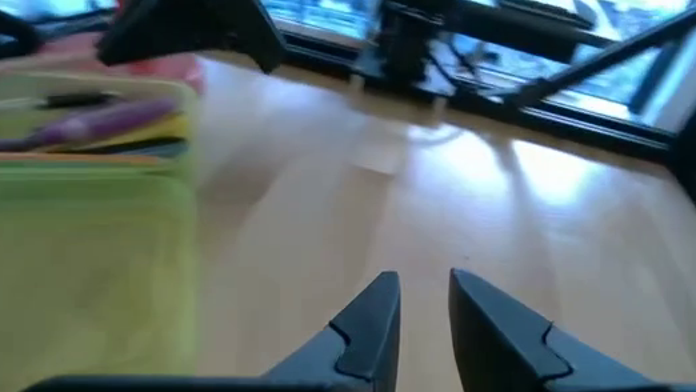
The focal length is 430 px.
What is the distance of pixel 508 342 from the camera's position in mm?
64

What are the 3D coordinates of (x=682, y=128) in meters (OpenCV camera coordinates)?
(0.409, -0.083, 0.507)

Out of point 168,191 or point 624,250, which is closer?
point 168,191

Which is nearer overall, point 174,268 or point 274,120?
point 174,268

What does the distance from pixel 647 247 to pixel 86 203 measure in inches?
18.24

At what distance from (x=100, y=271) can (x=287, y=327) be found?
0.118 metres

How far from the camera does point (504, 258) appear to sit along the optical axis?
1.103 ft

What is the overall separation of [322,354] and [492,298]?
0.126 feet

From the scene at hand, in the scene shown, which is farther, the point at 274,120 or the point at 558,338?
the point at 274,120

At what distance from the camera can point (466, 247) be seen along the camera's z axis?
339 millimetres

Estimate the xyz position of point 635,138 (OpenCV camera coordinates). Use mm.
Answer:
(365, -74, 529)

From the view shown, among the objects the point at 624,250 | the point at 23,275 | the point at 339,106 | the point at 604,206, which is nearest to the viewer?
the point at 23,275

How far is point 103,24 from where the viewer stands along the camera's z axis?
0.521 metres

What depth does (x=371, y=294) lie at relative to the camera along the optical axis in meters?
0.086

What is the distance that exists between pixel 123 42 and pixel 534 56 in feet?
2.354

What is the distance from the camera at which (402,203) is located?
37.2 cm

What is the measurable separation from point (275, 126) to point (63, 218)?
0.206 metres

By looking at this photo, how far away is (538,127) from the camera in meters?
0.535

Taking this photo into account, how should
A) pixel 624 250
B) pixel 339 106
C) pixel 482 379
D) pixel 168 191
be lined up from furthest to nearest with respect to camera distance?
pixel 339 106 → pixel 624 250 → pixel 168 191 → pixel 482 379

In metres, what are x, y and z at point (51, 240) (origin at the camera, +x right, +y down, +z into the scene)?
(-0.185, 0.028, 0.276)

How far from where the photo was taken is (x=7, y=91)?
0.361m

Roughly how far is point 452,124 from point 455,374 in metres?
0.331

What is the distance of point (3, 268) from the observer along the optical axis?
0.256 m
